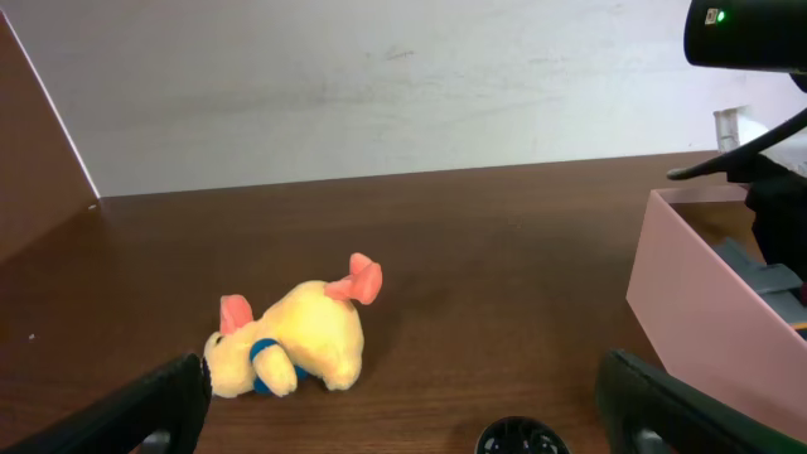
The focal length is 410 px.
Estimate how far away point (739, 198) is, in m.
0.273
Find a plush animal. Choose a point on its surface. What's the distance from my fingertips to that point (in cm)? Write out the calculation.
Where the fingertips would meet: at (401, 372), depth: about 9.5 cm
Plush animal: at (304, 341), depth: about 28.3 cm
Ahead = object depth - fingertip depth = 28.3 - 9.5 = 18.8 cm
Right of the fingertips: about -6.9 cm
Down from the fingertips: about 4.4 cm
Total distance = sqrt(ahead^2 + right^2 + down^2) = sqrt(18.8^2 + (-6.9)^2 + 4.4^2) = 20.5 cm
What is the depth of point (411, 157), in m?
0.611
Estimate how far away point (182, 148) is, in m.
0.616
